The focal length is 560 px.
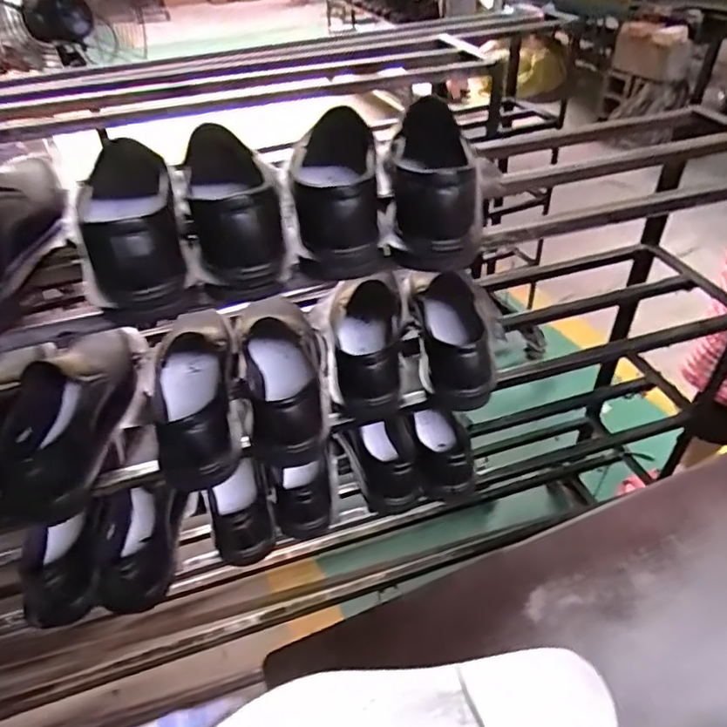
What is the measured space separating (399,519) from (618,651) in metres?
0.604

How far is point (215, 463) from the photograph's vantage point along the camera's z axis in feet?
1.978

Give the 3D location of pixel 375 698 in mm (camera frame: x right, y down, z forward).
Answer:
(7, 213, 356)

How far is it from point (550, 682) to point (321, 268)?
1.213ft

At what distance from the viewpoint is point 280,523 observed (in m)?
0.820

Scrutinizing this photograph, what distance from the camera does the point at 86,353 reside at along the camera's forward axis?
0.721 m

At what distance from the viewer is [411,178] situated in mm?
506

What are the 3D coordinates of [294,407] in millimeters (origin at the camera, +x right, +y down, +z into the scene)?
(-75, 48, 606)

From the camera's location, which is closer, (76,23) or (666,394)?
(666,394)

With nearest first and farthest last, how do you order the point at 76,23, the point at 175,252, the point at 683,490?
the point at 175,252 < the point at 683,490 < the point at 76,23

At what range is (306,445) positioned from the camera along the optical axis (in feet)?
2.070

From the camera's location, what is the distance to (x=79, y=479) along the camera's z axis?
0.588m

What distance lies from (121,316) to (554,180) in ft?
1.784

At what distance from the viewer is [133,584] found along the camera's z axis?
734mm

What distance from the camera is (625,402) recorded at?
3.576 ft

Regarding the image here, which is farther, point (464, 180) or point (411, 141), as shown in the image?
point (411, 141)

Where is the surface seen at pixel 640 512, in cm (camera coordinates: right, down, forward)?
(32.3, 17.4, 65.4)

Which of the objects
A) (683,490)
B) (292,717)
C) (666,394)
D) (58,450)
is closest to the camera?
(292,717)

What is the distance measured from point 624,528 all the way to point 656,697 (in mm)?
181

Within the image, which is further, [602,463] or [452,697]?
[602,463]

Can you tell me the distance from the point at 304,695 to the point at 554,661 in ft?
0.552

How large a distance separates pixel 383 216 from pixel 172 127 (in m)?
0.510

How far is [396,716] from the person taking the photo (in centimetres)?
35.0
